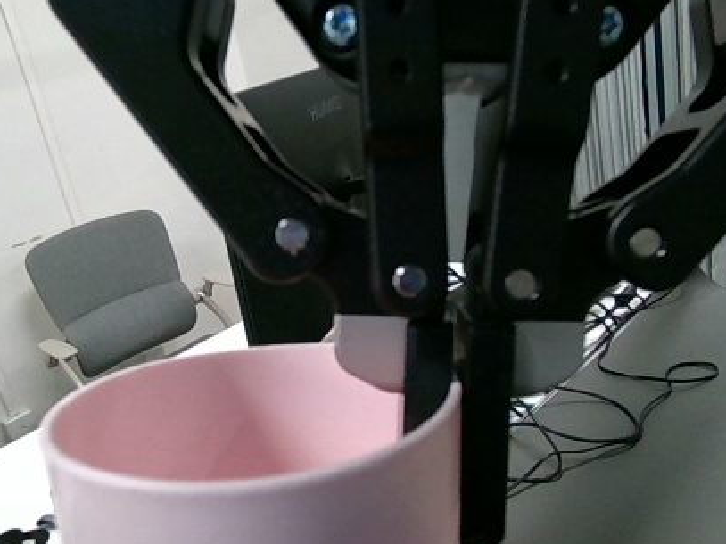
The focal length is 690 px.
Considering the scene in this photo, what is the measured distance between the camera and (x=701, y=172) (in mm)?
105

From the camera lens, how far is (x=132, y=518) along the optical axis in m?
0.085

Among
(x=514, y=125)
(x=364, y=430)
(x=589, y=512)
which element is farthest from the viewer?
(x=589, y=512)

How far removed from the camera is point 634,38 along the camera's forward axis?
9.9 cm

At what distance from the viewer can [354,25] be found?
9.7 cm

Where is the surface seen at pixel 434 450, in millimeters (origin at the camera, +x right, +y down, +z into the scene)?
(10, 25, 97)

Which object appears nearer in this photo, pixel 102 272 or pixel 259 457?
pixel 259 457

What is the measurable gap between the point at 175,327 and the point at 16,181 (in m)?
0.664

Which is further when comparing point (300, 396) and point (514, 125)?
point (300, 396)

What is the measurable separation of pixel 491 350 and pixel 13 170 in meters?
2.287

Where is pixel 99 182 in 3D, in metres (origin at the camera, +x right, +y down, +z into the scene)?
(-0.883, -0.297, 2.282)

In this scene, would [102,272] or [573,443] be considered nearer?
[573,443]

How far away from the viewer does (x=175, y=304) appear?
219.4 centimetres

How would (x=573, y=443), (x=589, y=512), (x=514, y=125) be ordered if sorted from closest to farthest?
1. (x=514, y=125)
2. (x=589, y=512)
3. (x=573, y=443)

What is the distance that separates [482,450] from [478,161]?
0.048m

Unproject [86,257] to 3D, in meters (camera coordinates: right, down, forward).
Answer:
(-0.844, -0.043, 2.077)

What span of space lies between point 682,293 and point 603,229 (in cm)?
111.9

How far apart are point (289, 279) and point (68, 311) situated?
2.105m

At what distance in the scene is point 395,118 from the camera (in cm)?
9.8

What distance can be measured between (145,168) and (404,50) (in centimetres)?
244.7

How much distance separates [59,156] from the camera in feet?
7.171

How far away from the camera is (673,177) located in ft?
0.347

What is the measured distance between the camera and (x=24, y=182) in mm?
2119
